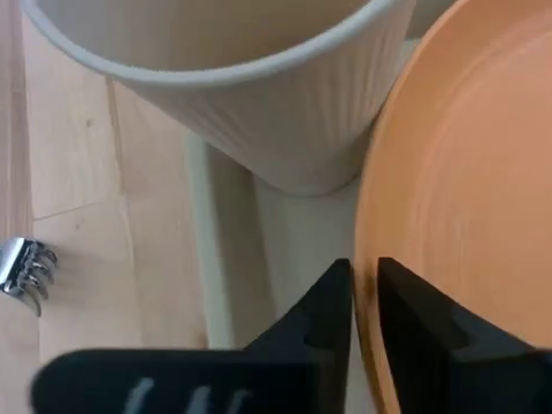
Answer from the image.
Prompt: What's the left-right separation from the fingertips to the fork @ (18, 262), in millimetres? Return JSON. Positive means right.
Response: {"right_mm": -147}

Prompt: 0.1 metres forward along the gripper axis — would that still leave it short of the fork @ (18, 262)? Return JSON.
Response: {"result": false}

